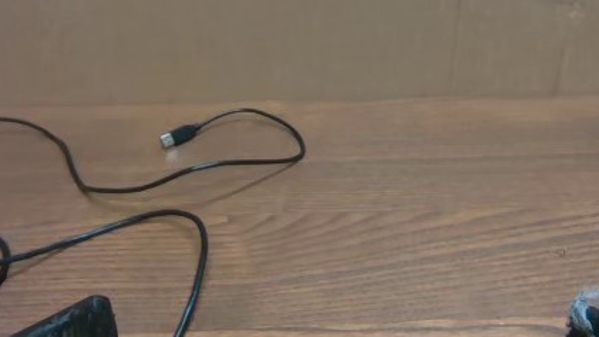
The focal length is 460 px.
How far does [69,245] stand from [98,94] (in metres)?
0.303

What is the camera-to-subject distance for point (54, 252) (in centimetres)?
38.2

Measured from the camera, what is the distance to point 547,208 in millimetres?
386

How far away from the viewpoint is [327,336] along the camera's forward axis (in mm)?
293

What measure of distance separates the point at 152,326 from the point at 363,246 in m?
0.159

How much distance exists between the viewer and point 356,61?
589 millimetres

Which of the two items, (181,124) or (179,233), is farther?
(181,124)

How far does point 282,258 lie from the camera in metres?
0.357

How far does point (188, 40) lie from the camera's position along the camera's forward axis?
1.932 feet

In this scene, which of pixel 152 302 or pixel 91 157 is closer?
pixel 152 302

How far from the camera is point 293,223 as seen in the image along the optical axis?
0.393 meters

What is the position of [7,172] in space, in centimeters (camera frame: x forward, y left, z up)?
(49.6, 29.2, -0.4)

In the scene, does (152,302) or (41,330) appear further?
(152,302)

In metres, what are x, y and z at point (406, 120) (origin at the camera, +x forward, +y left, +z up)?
(0.551, -0.130, 0.059)

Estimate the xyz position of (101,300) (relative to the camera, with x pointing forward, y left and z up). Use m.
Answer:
(0.096, 0.039, -0.026)

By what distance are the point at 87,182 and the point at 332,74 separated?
31.1 centimetres

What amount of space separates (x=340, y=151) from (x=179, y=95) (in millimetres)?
254

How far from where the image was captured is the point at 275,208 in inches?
16.23

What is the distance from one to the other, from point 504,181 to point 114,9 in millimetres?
487

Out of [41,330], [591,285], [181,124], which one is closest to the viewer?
[41,330]

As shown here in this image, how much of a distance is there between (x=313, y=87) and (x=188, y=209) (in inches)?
10.48

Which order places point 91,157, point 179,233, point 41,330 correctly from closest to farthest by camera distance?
point 41,330 → point 179,233 → point 91,157

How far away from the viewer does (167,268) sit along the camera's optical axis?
357 millimetres
